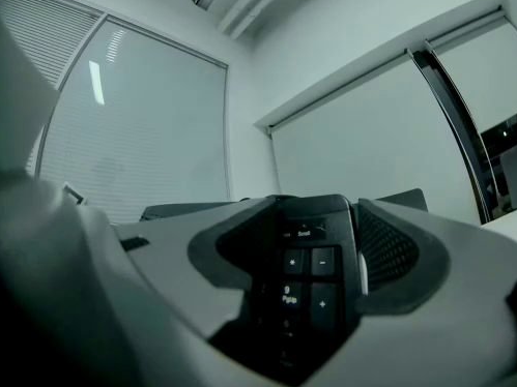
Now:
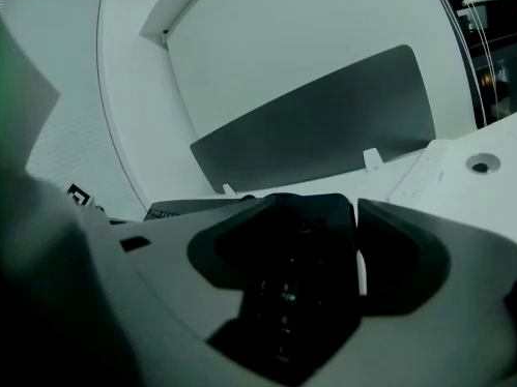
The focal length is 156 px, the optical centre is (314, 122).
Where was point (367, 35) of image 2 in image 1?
[387, 137]
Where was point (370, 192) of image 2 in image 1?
hidden
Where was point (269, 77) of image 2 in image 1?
[305, 155]
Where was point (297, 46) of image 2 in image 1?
[332, 136]
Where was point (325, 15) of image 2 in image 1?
[357, 115]
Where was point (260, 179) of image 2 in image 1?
hidden
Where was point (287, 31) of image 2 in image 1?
[325, 122]
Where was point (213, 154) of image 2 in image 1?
hidden
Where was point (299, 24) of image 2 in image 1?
[336, 119]
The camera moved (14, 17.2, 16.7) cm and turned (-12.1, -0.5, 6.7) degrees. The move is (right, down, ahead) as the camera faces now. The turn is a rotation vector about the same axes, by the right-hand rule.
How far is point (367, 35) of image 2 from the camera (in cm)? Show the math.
Same point in image 1: (387, 137)
Lens distortion: too large to triangulate
Estimated depth: about 44.6 cm
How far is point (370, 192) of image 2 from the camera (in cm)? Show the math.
Same point in image 1: hidden, so can't triangulate
Estimated depth: about 29.2 cm
